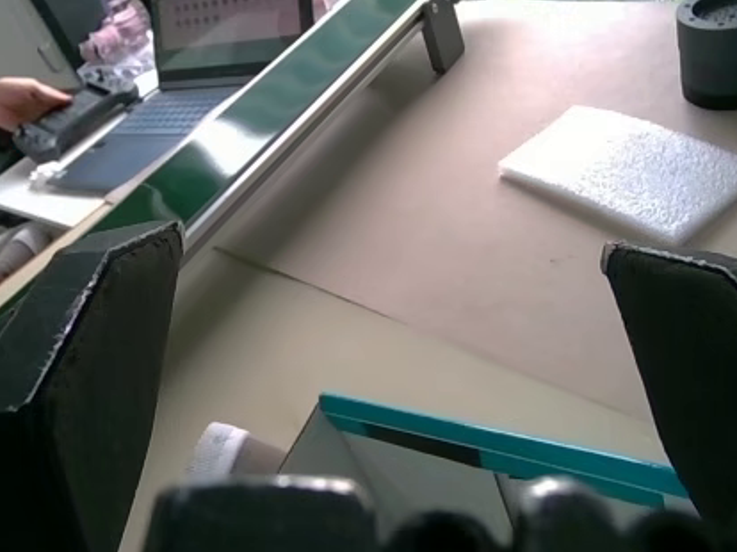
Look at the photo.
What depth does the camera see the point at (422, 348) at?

37.4 cm

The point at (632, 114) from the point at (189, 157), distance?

30.4 cm

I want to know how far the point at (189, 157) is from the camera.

49.8 cm

